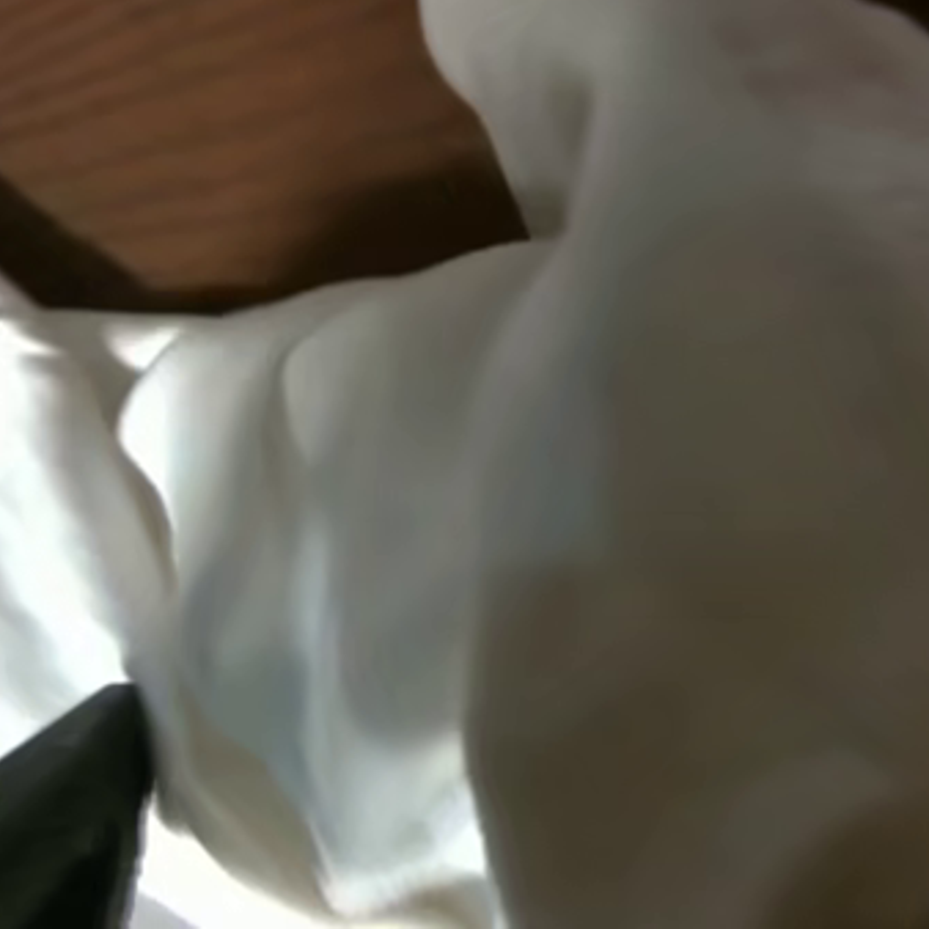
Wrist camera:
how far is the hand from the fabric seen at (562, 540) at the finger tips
0.043 m

